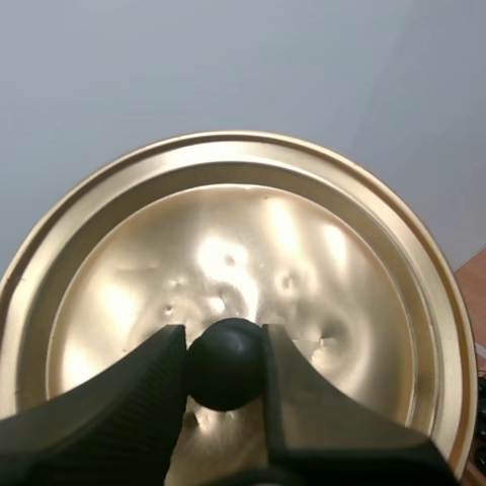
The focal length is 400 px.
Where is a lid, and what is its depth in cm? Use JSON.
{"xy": [201, 228], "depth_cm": 15.2}
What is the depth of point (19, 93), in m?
0.289
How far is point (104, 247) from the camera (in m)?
0.151
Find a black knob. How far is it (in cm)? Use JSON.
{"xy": [224, 365], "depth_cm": 11.7}
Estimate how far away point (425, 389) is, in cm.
13.6
